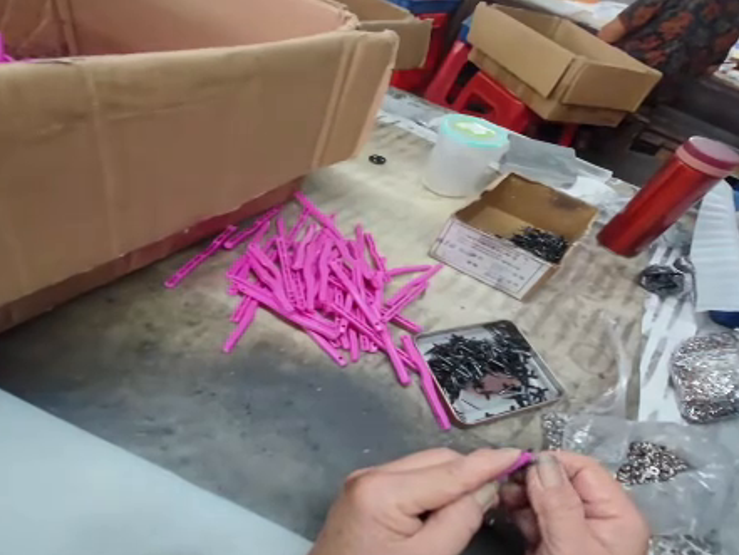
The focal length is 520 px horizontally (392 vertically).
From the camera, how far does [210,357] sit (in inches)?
15.13

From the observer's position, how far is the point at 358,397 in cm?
38.1

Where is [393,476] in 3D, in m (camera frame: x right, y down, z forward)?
(0.013, 0.117, 0.245)

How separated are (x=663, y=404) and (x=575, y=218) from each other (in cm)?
27.4

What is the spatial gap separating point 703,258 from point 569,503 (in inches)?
17.39

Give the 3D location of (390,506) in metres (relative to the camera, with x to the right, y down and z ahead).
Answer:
(0.011, 0.126, 0.230)

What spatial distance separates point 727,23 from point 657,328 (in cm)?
162.0

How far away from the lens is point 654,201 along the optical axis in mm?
533

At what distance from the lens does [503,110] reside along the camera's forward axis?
1438mm

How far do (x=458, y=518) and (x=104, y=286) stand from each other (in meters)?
0.305

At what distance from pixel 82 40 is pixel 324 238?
0.354 m

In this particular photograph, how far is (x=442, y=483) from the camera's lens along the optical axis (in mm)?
240

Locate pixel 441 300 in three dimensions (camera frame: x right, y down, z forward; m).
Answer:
(0.067, 0.027, 0.470)

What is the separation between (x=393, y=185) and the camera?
60.5cm

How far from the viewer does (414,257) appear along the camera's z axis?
51.8cm

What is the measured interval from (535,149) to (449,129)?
223 millimetres

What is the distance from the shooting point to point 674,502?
325 millimetres

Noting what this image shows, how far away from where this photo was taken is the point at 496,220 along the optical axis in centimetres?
59.8
